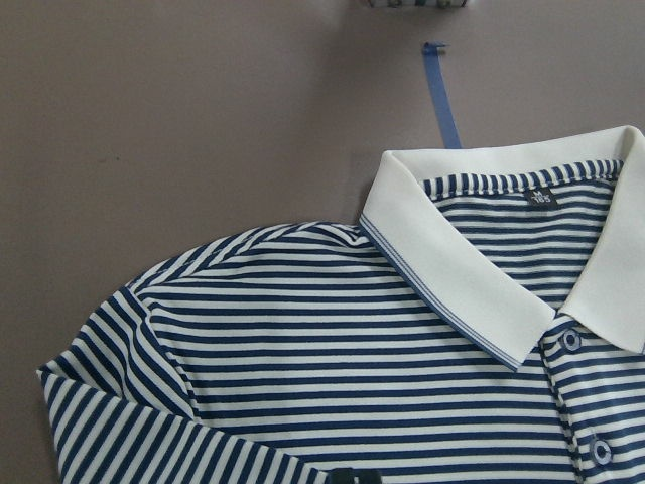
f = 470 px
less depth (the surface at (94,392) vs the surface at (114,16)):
the surface at (94,392)
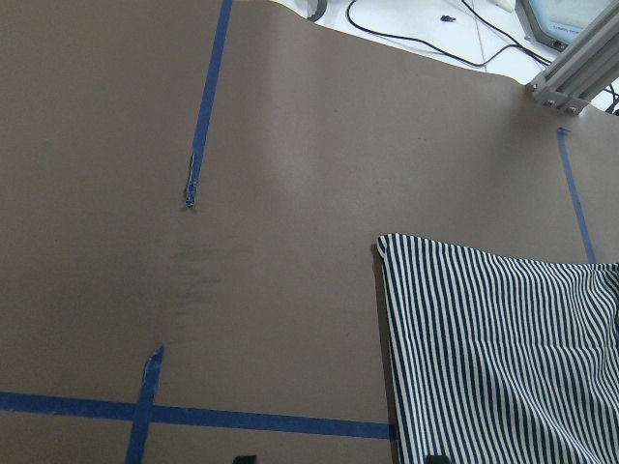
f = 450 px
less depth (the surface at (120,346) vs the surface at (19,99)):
the surface at (120,346)
